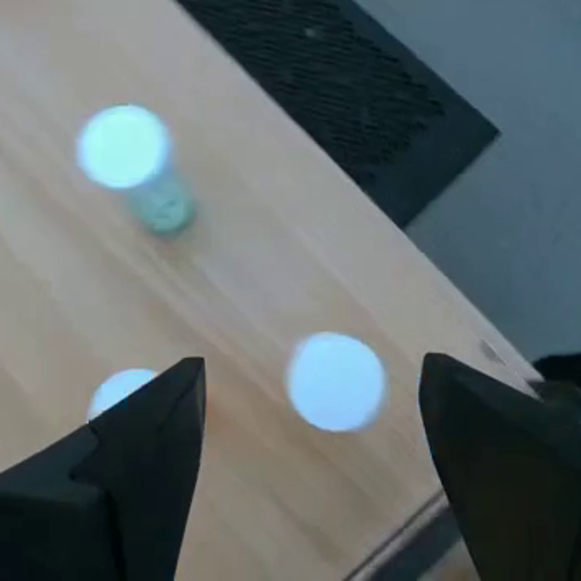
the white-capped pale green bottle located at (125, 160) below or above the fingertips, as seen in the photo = above
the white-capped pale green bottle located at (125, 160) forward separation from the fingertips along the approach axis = 63 millimeters
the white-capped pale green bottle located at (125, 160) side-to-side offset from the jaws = left 52 millimeters
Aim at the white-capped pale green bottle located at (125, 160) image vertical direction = up
